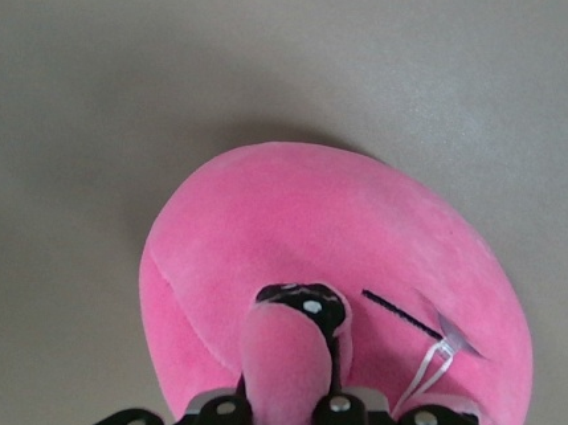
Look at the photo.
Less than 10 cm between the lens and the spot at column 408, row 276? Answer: No
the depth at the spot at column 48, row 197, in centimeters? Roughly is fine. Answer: 31 cm
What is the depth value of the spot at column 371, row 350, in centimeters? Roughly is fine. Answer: 18 cm
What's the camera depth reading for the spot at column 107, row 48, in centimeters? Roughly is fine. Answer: 28 cm
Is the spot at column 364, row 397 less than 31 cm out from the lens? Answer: Yes
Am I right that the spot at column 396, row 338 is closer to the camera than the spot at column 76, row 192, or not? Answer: Yes
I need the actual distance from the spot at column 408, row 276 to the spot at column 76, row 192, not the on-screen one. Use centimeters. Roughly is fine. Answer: 20 cm
